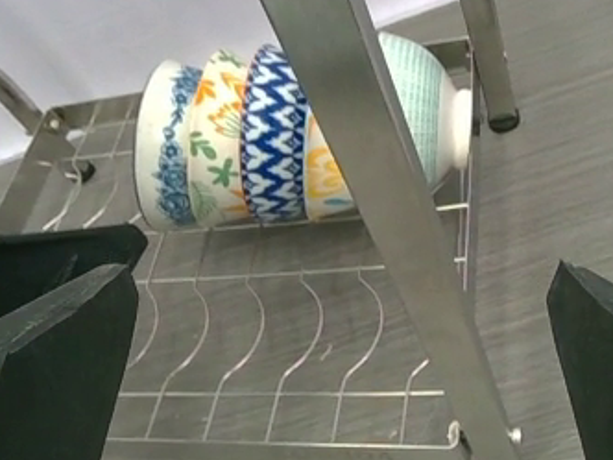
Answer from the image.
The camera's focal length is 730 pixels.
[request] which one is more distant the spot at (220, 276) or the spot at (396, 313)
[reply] the spot at (220, 276)
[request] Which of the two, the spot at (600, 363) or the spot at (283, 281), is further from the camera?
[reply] the spot at (283, 281)
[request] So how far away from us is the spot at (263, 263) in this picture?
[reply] about 53.1cm
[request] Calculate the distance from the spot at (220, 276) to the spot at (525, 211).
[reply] about 22.2cm
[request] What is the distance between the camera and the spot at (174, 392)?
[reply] about 49.4cm
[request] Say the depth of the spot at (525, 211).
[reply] about 47.3cm
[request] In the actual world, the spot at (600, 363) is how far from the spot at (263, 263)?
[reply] about 42.0cm
